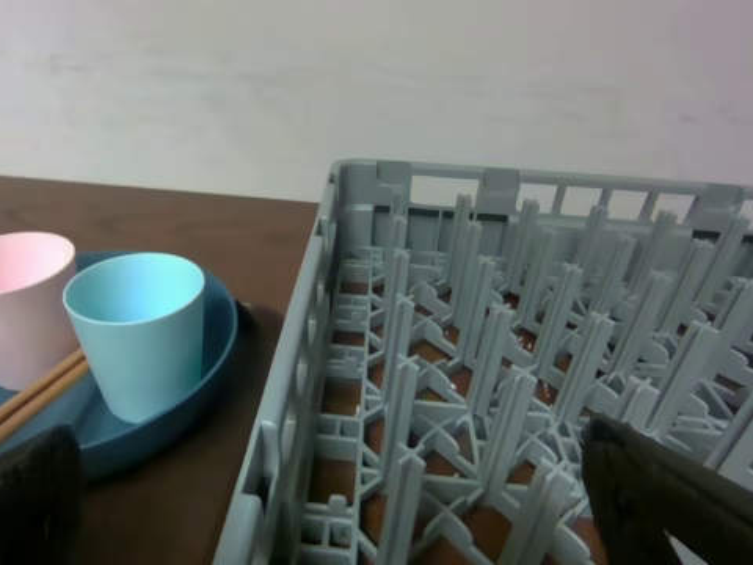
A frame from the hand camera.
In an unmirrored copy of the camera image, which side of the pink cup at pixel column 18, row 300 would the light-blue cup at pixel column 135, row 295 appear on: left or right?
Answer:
Right
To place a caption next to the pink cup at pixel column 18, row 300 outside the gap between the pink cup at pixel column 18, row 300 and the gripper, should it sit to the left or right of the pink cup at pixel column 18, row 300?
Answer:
Left
